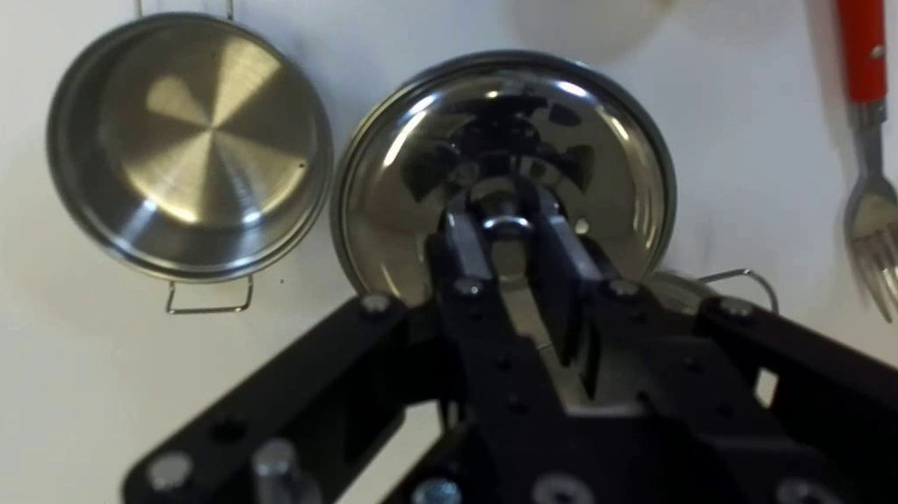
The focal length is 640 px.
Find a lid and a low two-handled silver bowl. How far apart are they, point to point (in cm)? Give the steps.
Lid: at (386, 205), depth ~ 18.1 cm
Low two-handled silver bowl: at (192, 144), depth ~ 25.1 cm
Difference across the image ~ 7.9 cm
Depth difference = 25.1 - 18.1 = 7.0 cm
Straight-line distance = sqrt(difference across the image**2 + depth difference**2) = sqrt(7.9**2 + 7.0**2) = 10.6 cm
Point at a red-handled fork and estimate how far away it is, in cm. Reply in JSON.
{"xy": [860, 3], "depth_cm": 24.0}
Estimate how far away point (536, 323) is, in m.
0.16
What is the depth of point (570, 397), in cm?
13.0
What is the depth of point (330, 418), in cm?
10.1
